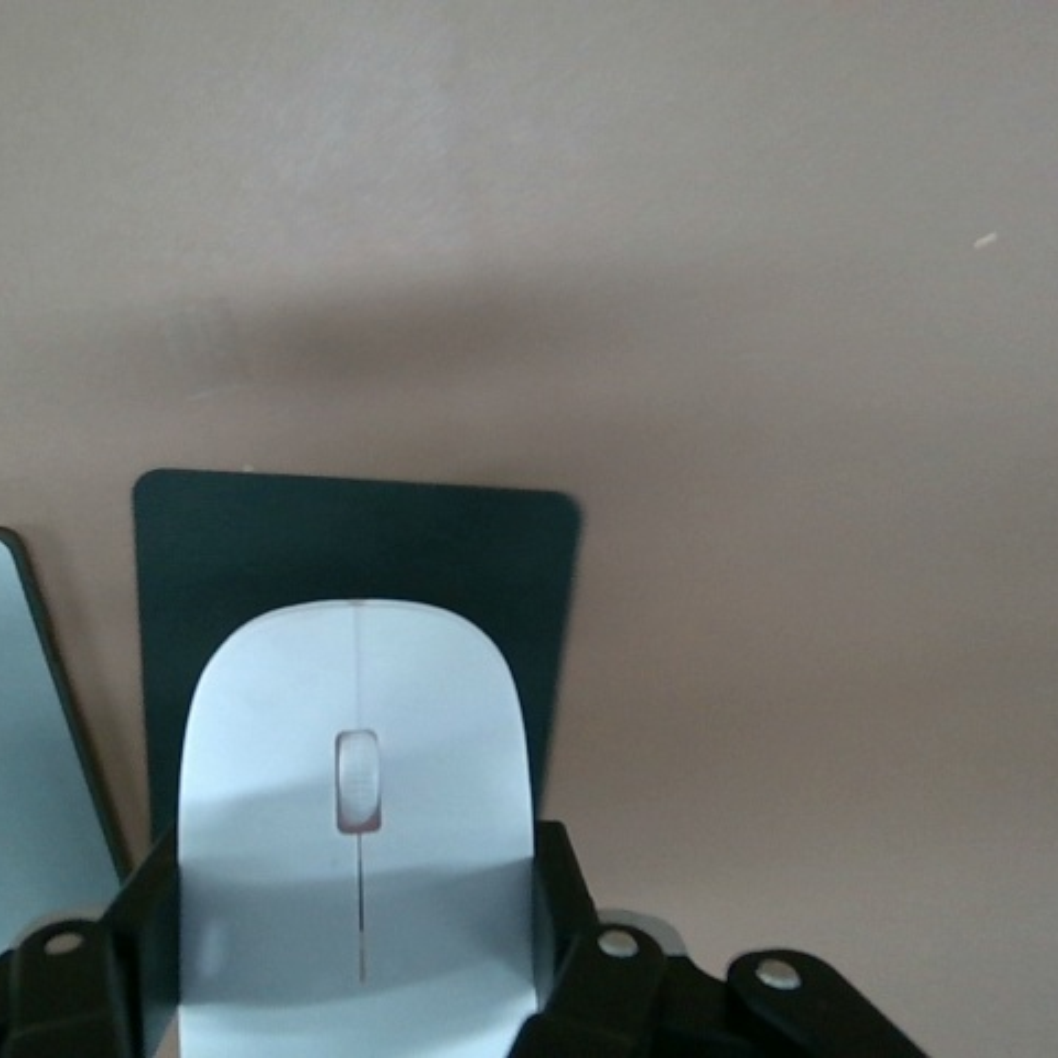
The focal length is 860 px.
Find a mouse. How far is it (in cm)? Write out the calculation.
Location: (355, 810)
Edges: (177, 828), (532, 828)
Size in the image = 532 − 177 = 355 px
Real size ≈ 5.9 cm
Distance = focal length × real size / size in the image = 860 × 5.9 / 355 = 14.3 cm
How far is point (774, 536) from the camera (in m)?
0.322
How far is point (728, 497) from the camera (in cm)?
31.6
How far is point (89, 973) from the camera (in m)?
0.108
